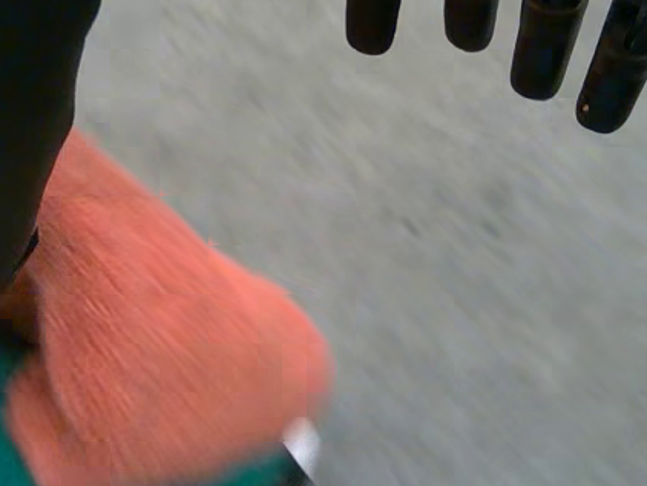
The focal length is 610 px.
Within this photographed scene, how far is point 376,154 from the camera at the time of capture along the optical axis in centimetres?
58.2

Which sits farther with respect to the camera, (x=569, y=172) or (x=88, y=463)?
(x=569, y=172)

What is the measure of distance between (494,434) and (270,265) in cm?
27.5

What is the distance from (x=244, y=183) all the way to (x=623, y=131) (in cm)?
36.3

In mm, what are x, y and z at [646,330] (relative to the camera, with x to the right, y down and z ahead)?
(310, 84, 562)

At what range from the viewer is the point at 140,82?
1.975 ft

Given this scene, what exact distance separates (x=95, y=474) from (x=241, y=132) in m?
0.472

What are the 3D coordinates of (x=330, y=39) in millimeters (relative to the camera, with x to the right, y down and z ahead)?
(7, -194, 583)

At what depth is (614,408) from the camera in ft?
1.860

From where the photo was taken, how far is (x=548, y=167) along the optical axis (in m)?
0.567

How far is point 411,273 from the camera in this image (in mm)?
582

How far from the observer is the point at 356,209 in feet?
1.921

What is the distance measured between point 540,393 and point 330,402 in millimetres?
205

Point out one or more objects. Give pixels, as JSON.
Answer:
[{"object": "orange cloth", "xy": [158, 347]}]

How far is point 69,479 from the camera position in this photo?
15.4cm

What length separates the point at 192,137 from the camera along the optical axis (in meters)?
0.599

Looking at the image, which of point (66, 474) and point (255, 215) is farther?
point (255, 215)
